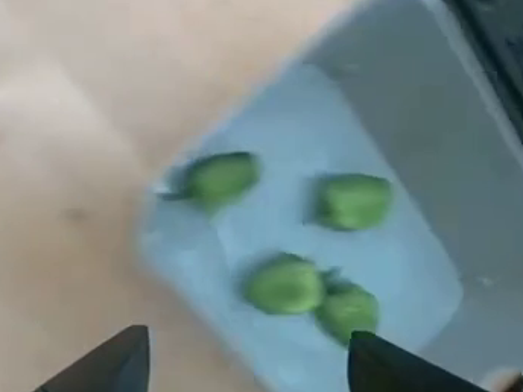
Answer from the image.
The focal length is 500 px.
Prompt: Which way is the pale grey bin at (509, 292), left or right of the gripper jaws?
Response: Right.

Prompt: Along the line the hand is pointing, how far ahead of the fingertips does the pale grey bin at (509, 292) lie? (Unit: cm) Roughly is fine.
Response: Around 15 centimeters.

